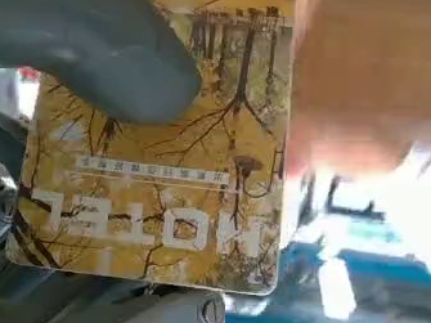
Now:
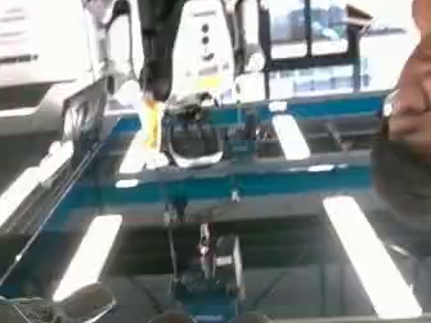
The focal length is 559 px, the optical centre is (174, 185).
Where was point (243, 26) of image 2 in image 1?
[313, 189]
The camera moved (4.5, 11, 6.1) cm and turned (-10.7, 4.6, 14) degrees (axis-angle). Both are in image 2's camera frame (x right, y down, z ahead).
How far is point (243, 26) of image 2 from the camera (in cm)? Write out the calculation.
Match in image 1: (313, 189)
Lens distortion: small
Corrected for the turn = (313, 189) rotated by (10.7, -4.6, -14) degrees = (253, 57)
Parallax in y = 57 − 26 = 31 px
Pixels from centre = 57 − 185 = -128 px
Depth = (focal length × move down − pixels from centre × move ahead) ÷ parallax = (559 × 11 − (-128) × 6.1) ÷ 31 = (6149 − (-780.8)) ÷ 31 = 6929.8 ÷ 31 = 223.5 cm
